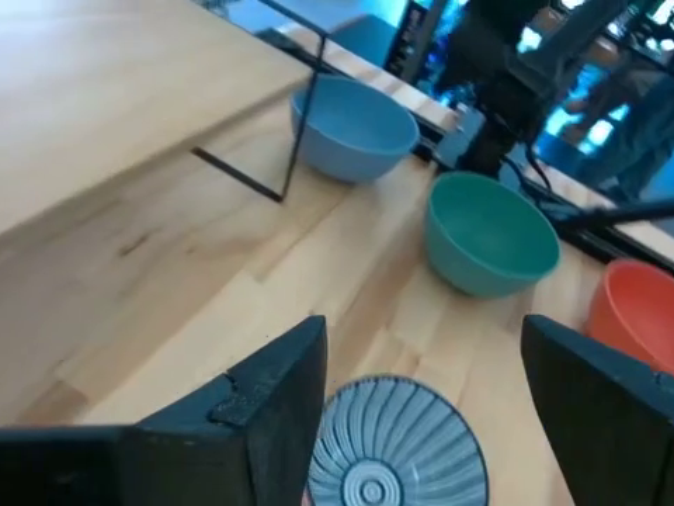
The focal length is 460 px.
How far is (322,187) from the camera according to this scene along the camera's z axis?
1.772ft

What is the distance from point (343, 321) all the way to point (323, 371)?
31.8cm

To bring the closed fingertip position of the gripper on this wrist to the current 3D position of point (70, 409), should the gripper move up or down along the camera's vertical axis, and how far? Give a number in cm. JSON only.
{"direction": "down", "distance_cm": 8.0}

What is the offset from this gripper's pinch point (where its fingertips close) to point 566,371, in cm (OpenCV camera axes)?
(2.1, 0.2, -2.7)

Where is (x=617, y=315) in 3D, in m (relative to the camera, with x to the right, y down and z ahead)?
(0.272, 0.061, 0.412)

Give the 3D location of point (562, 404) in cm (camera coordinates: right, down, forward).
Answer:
(4.3, 2.9, 8.3)

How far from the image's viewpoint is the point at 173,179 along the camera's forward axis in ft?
1.58

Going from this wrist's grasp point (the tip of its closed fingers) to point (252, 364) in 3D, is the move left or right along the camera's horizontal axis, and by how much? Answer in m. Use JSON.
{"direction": "left", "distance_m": 0.036}

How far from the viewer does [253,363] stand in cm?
8.1

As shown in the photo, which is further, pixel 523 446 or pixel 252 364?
pixel 523 446

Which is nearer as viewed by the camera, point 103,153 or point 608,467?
point 608,467

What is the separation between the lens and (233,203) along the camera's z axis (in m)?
0.48

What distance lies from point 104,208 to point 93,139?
0.19 metres

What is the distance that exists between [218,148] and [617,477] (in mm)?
525

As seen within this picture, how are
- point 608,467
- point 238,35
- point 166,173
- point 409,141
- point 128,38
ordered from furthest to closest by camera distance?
point 409,141, point 166,173, point 238,35, point 128,38, point 608,467

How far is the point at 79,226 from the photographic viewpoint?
407 mm

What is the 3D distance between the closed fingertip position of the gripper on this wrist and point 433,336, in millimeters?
336

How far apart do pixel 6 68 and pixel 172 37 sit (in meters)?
0.12

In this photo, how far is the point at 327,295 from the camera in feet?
1.41

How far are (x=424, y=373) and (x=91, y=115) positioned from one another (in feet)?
1.02

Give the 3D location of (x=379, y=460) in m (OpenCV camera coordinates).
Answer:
(0.032, 0.150, 0.325)

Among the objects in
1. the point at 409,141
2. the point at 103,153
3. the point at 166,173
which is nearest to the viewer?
the point at 103,153

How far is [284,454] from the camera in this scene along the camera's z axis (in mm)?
75

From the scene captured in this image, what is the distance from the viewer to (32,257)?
37.5 cm

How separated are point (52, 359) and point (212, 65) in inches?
9.30

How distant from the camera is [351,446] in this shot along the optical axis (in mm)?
317

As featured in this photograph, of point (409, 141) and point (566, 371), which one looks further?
point (409, 141)
